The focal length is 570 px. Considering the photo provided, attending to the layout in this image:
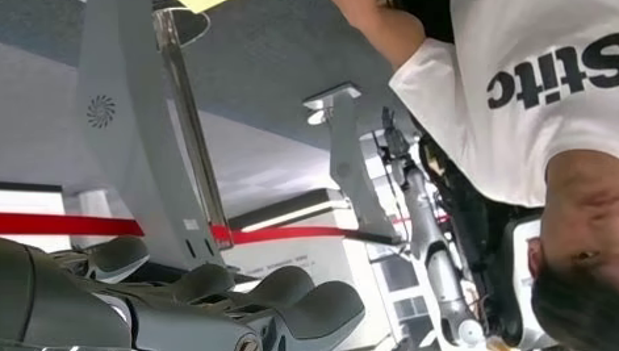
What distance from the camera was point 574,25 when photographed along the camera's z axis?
88.6cm

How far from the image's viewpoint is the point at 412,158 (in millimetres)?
2025

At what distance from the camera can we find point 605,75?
2.851 feet

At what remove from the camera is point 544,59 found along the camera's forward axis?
0.907m

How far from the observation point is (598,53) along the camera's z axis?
2.859 ft

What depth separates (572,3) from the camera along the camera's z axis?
890mm

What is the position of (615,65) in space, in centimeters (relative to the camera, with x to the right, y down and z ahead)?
(42.1, -15.7, 86.2)

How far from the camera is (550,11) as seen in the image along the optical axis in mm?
906

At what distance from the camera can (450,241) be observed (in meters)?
2.004

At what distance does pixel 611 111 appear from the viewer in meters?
0.866
